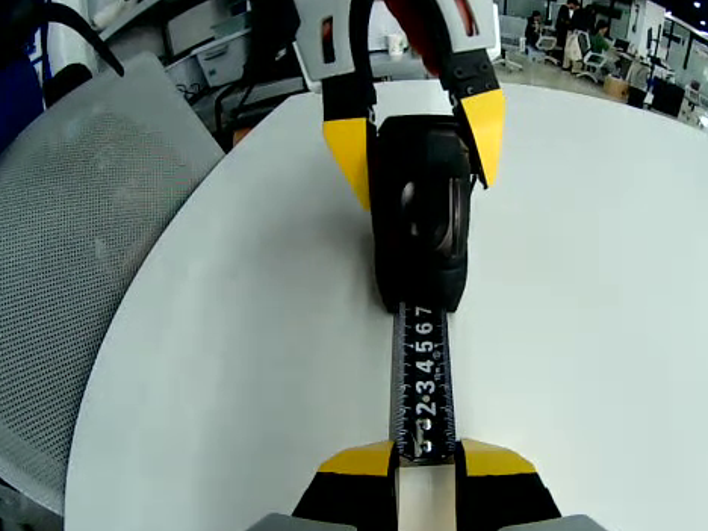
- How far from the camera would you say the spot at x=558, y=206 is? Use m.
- ~0.206 m
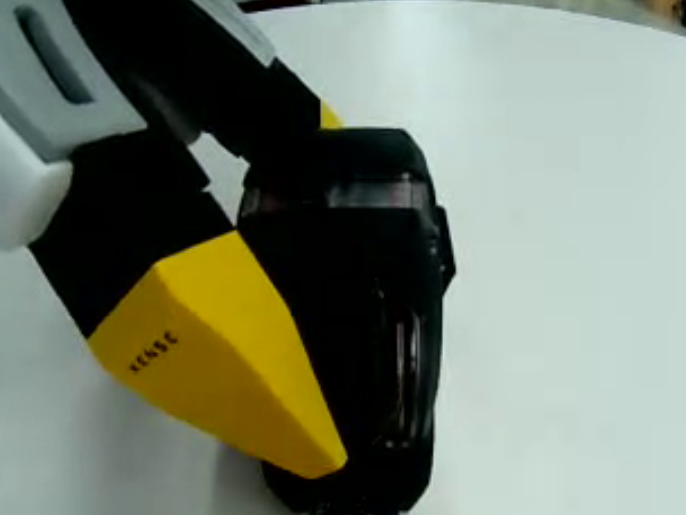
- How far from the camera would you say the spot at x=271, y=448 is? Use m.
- ~0.081 m
